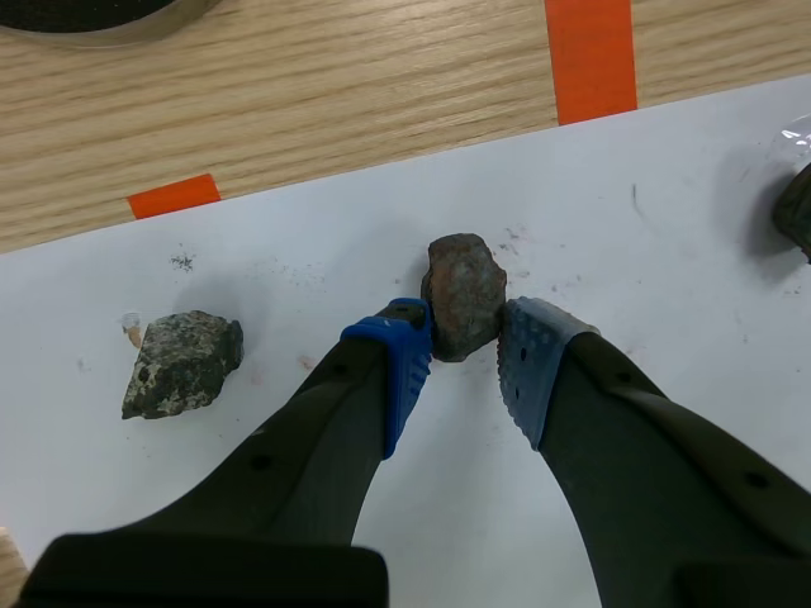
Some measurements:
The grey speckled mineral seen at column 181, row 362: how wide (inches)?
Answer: 0.7 inches
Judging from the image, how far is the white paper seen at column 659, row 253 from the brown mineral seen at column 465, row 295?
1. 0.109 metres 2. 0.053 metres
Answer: 2
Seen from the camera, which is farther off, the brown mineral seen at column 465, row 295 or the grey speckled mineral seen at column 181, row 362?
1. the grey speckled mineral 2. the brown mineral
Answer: 2
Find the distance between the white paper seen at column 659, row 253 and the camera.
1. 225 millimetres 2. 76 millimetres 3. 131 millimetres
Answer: 3
